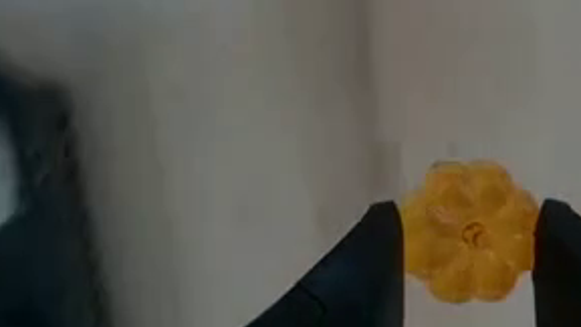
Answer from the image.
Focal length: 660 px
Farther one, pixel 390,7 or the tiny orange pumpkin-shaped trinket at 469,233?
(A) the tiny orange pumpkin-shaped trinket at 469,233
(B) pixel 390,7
B
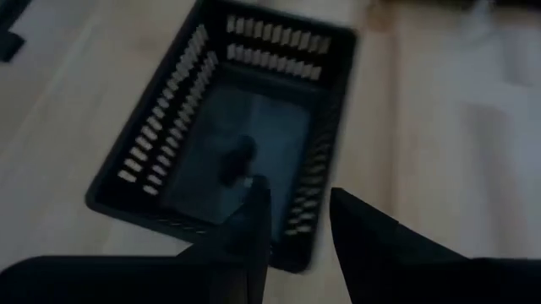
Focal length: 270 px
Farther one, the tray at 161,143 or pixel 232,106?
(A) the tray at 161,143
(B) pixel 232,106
B
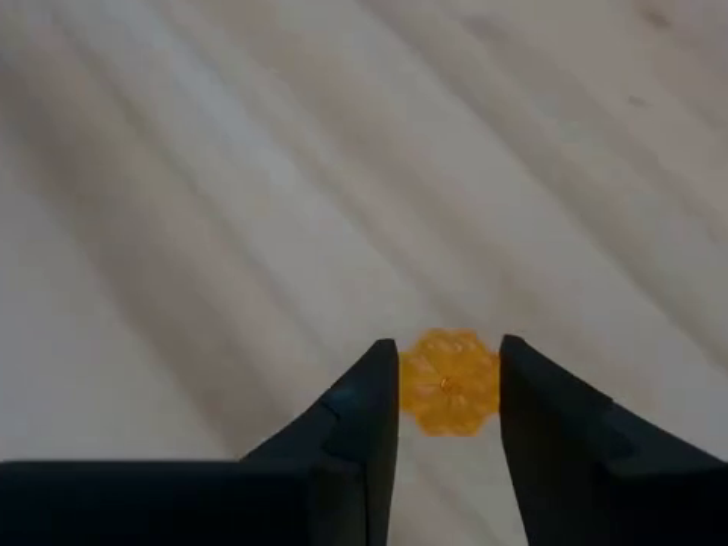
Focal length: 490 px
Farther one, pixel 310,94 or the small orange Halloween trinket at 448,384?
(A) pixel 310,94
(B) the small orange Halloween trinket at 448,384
A
